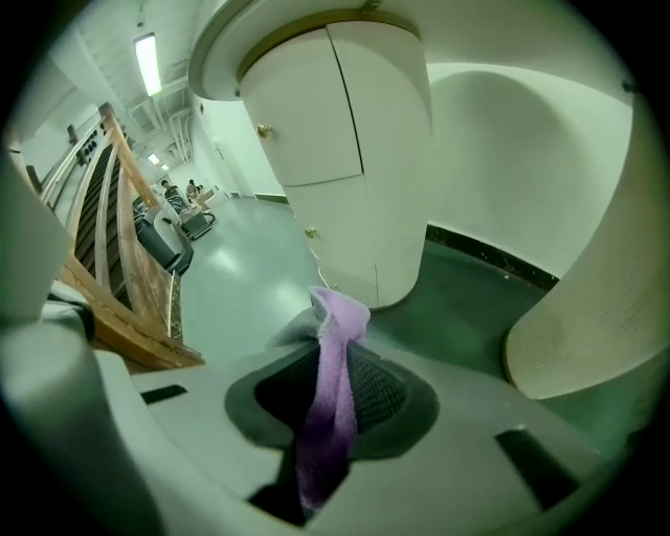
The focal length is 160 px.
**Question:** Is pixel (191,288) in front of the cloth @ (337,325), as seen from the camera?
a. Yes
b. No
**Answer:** b

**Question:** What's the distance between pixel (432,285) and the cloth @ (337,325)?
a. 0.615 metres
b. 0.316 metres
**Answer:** a

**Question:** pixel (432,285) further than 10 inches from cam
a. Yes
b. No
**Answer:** a

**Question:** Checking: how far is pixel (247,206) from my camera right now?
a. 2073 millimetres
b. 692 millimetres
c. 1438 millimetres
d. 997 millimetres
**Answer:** a

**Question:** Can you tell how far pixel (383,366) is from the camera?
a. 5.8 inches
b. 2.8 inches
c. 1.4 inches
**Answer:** b

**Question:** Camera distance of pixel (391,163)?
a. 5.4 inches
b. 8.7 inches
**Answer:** b

